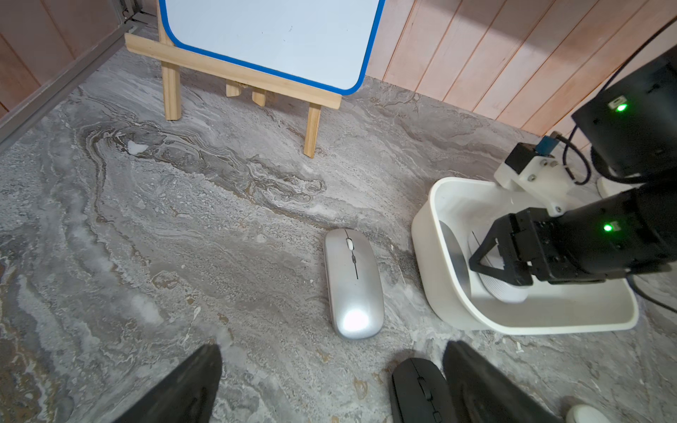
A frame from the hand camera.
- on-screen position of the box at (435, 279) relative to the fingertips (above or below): above
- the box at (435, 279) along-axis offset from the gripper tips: 12.8 cm
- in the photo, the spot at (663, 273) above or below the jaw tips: above
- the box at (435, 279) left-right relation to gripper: right
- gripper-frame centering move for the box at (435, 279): right 10.6 cm and down 7.6 cm
